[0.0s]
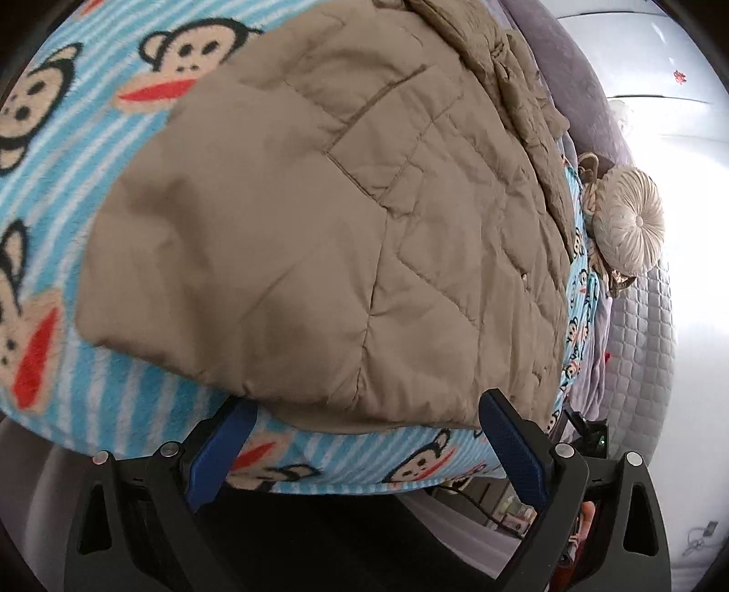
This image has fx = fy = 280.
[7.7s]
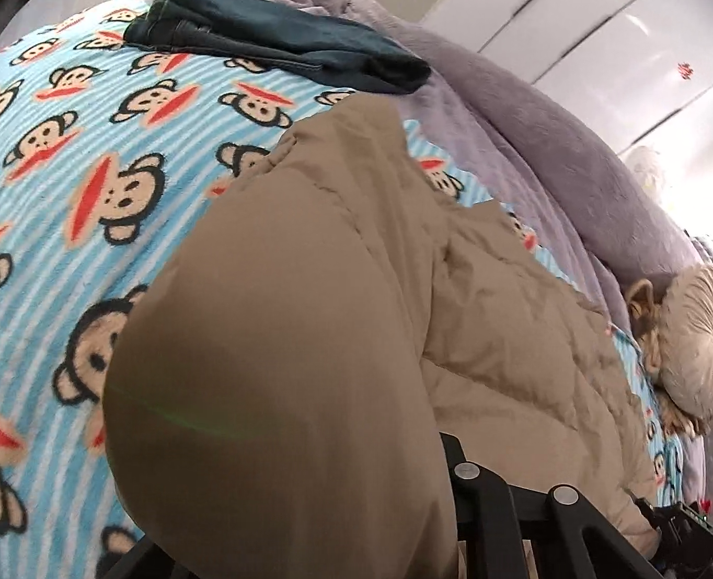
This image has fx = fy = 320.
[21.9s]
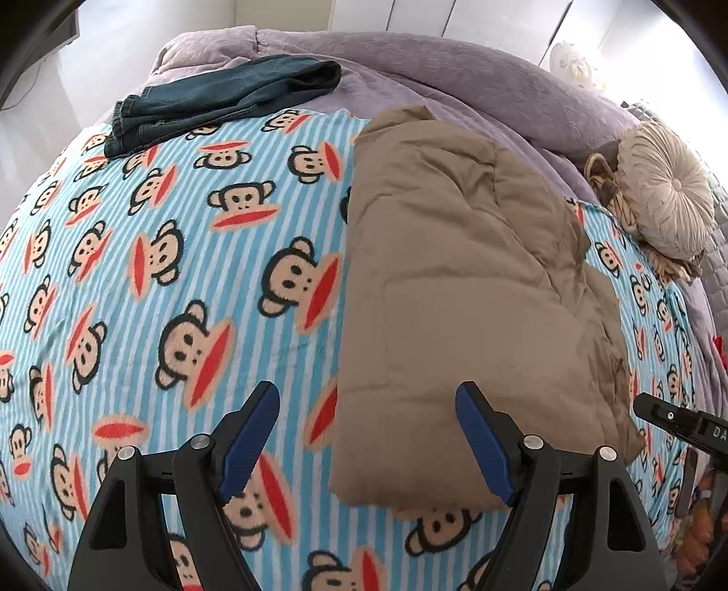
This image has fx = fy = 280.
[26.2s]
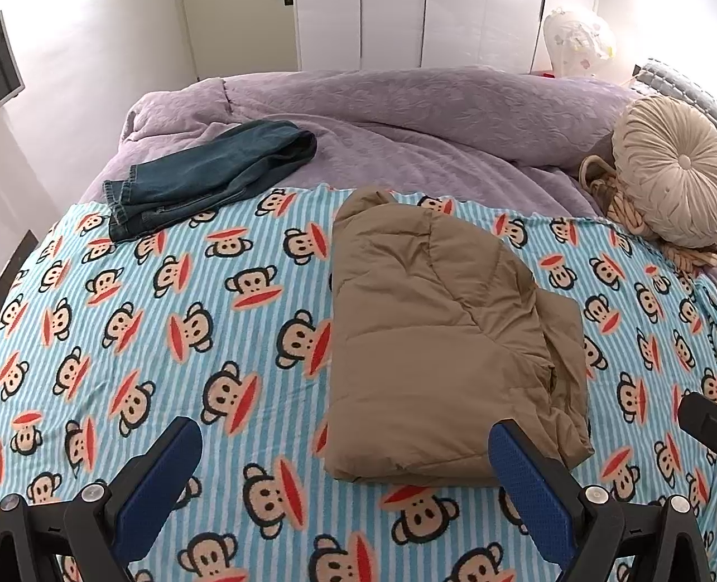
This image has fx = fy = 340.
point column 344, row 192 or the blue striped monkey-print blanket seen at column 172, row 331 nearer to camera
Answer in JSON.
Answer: {"result": "blue striped monkey-print blanket seen at column 172, row 331"}
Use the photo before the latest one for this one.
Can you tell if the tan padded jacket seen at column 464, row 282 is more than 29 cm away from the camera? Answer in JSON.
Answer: {"result": false}
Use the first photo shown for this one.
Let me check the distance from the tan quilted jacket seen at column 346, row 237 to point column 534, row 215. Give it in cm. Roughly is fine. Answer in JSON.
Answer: {"result_cm": 22}
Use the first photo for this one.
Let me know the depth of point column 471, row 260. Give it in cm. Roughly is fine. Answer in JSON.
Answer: {"result_cm": 16}
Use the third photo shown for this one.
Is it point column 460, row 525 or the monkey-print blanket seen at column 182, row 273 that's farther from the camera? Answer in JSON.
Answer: {"result": "monkey-print blanket seen at column 182, row 273"}
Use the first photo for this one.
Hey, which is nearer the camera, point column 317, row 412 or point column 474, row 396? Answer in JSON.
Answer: {"result": "point column 317, row 412"}
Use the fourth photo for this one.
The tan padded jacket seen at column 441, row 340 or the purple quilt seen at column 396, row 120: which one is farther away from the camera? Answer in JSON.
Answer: {"result": "purple quilt"}
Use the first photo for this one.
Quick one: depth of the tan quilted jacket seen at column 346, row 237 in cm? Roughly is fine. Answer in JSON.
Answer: {"result_cm": 11}
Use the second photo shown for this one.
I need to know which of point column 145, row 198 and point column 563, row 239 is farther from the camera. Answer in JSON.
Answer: {"result": "point column 563, row 239"}
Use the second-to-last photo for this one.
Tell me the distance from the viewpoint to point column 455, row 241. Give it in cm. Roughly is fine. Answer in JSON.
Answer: {"result_cm": 16}
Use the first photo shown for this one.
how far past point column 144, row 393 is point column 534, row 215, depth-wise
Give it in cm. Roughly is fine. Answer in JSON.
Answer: {"result_cm": 15}
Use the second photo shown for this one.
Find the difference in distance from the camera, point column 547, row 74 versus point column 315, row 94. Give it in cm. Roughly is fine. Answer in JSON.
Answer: {"result_cm": 101}
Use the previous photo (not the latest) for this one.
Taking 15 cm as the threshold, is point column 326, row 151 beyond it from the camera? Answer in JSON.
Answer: {"result": true}
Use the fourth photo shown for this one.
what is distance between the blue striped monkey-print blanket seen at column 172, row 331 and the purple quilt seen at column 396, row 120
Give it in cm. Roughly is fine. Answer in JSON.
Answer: {"result_cm": 69}
